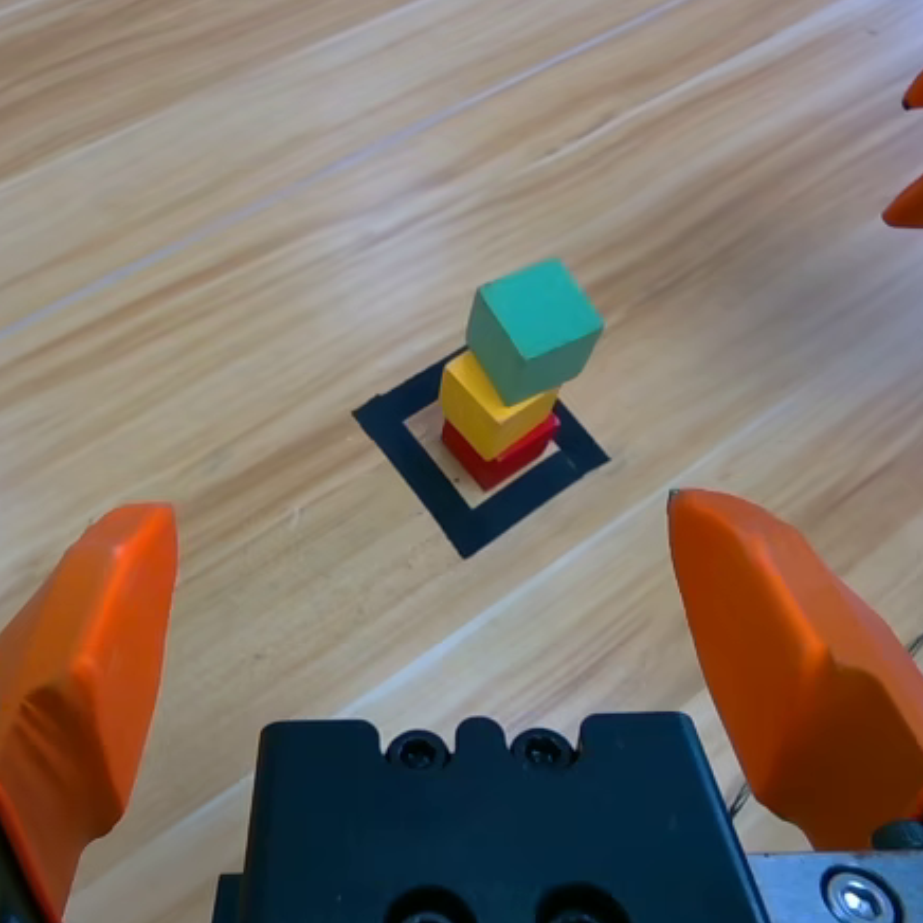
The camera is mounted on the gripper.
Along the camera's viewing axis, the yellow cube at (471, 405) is 38.2 centimetres out.
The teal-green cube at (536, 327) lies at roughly 34.4 centimetres from the camera.
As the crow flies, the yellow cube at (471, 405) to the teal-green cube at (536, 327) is 5.3 centimetres.
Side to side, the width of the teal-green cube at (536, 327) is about 5.2 centimetres.
